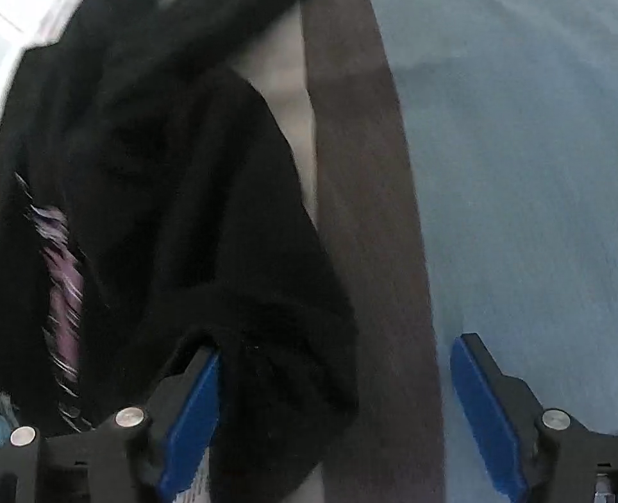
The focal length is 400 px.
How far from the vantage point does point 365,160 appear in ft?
0.580

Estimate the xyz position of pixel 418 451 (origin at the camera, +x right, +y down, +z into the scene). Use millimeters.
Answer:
(39, 74, 128)

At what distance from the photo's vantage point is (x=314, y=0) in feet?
0.765

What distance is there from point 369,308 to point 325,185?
0.062m

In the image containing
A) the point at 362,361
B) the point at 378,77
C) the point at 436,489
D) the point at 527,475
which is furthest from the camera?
the point at 378,77

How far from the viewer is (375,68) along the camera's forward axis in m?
0.192

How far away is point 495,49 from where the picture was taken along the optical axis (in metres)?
0.167

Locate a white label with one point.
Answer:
[195,494]

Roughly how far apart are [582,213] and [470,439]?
0.098 m

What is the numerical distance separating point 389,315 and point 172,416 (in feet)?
0.306

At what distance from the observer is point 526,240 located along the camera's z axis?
13.6 centimetres

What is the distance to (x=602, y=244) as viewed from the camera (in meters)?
0.121

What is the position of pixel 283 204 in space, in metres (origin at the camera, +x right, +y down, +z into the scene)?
(-0.011, -0.019, 0.162)

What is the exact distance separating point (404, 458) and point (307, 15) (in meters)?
0.258

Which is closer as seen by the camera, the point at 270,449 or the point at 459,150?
the point at 270,449

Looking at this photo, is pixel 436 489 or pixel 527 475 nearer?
pixel 527 475

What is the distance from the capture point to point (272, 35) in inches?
9.28

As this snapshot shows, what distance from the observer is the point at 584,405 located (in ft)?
0.355
